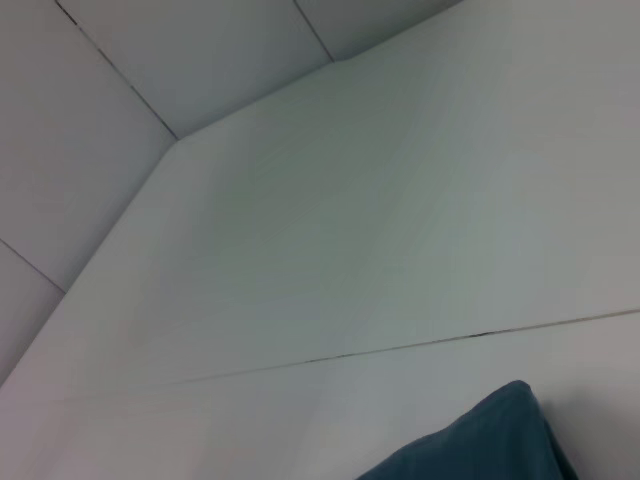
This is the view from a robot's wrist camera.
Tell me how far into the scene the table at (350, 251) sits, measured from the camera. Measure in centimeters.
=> The table at (350, 251) sits about 56.9cm away.
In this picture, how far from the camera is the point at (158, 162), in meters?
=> About 1.185m from the camera.
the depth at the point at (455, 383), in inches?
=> 15.3in, roughly.
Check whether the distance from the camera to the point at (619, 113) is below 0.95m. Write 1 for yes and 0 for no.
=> 1
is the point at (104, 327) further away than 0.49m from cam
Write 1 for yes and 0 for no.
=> 1
